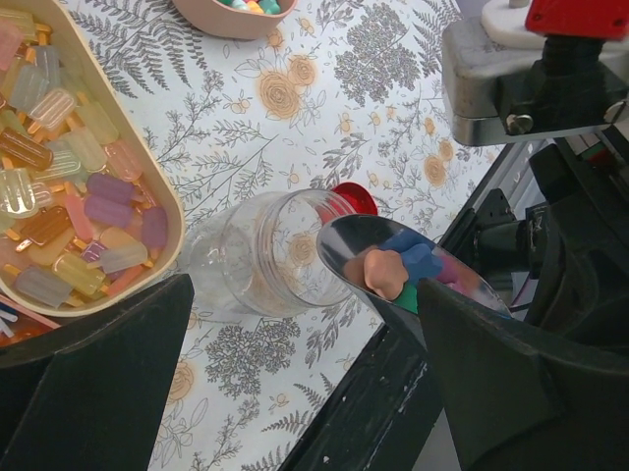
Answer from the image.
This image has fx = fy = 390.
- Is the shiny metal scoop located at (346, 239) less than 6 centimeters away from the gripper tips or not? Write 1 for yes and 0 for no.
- 1
